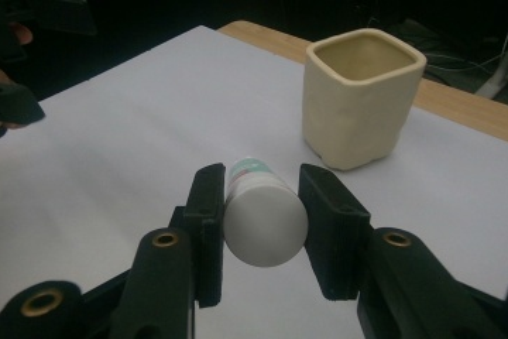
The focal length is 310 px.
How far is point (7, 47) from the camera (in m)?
0.218
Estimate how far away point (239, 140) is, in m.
0.371
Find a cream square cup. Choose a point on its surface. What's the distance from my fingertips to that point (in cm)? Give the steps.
Where the fingertips would meet: pixel (252, 187), depth ≈ 11.2 cm
Cream square cup: pixel (359, 96), depth ≈ 24.4 cm
Forward = object depth - fingertip depth = 24.4 - 11.2 = 13.2 cm
Right of the fingertips ≈ 9.5 cm
Down from the fingertips ≈ -6.4 cm
Total distance = √(forward² + right² + down²) = √(13.2² + 9.5² + (-6.4)²) = 17.5 cm
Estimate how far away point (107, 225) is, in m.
0.305
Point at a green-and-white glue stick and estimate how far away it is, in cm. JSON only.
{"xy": [263, 218], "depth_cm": 8.3}
